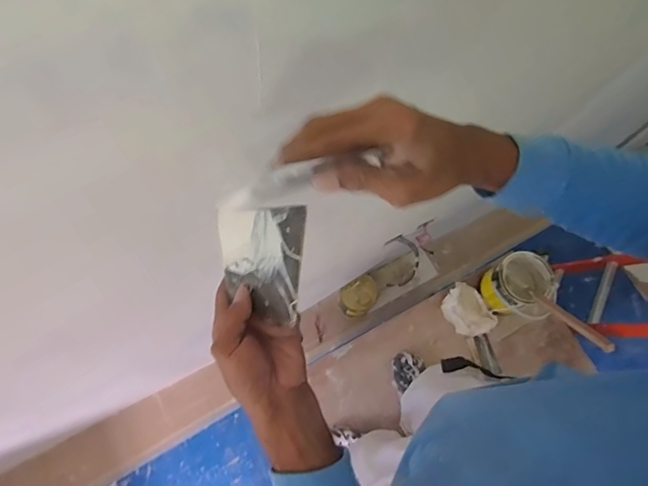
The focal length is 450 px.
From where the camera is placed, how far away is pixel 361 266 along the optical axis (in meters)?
1.862

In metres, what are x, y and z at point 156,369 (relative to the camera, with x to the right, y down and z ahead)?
(-0.784, 0.595, 2.127)

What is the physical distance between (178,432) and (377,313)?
119.0 centimetres

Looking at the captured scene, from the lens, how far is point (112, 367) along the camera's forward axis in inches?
79.22

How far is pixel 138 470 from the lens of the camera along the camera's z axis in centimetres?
212.1

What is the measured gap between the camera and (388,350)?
159.2 centimetres

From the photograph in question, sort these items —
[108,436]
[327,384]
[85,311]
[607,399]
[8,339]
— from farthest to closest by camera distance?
[108,436], [85,311], [8,339], [327,384], [607,399]

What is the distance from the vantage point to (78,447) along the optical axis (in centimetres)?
210.6

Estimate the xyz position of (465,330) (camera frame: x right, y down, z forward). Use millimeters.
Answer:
(500, 308, 1598)

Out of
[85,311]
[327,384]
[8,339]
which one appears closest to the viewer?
[327,384]

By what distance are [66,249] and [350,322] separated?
4.528ft

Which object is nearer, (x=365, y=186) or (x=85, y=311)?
(x=365, y=186)

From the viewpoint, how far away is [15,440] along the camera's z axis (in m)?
1.722

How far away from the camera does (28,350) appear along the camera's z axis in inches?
69.27

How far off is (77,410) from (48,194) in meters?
0.909

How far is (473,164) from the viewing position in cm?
32.9

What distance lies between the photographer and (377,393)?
5.001 ft

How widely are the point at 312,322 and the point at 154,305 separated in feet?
2.493

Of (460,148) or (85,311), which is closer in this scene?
(460,148)

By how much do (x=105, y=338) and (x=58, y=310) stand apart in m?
0.235

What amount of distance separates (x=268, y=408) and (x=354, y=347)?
1.210 meters

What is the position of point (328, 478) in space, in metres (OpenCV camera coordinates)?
(0.004, 0.209, 0.402)

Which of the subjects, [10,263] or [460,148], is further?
[10,263]
